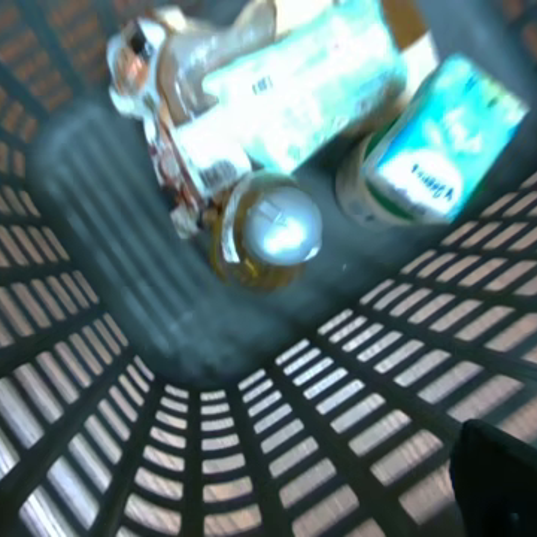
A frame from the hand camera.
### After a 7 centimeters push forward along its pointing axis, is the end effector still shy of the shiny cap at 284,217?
yes

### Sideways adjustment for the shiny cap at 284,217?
1.1 inches to the right.

